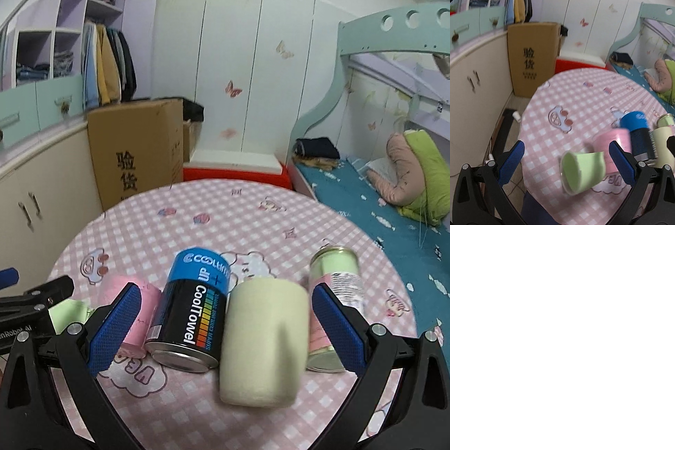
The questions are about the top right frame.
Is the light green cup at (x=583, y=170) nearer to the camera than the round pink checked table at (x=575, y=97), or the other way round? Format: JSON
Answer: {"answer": "light green cup"}
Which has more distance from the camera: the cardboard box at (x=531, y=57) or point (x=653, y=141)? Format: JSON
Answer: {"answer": "cardboard box at (x=531, y=57)"}
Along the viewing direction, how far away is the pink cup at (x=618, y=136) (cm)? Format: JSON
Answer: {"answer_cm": 14.2}
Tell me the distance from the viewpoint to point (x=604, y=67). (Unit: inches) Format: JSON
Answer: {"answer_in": 48.7}
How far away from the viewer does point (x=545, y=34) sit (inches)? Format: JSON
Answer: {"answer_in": 26.2}
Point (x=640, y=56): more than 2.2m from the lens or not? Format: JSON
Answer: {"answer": false}
